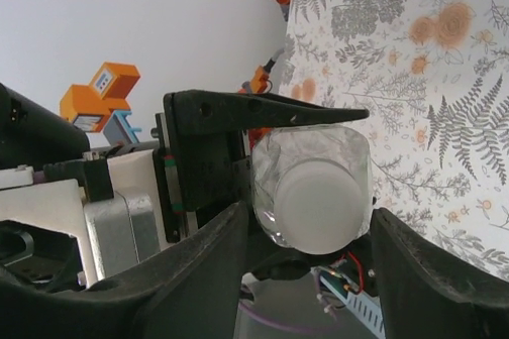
Prompt: Estimate the distance between the camera and the bottle. Give it in m.
Response: 0.138 m

Prompt: In the real world, how wide is the white cap? Give it in m.
Response: 0.031 m

Prompt: how far the white cap at (318, 211) from the bottle at (312, 171)
Give it in m.
Response: 0.014 m

